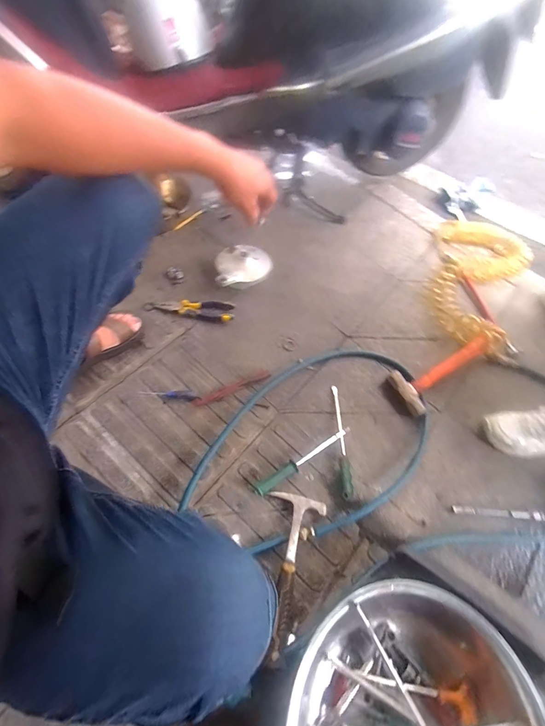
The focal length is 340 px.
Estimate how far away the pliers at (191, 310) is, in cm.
86.0
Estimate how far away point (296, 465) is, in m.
0.722
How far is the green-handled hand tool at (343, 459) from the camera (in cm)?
76.6
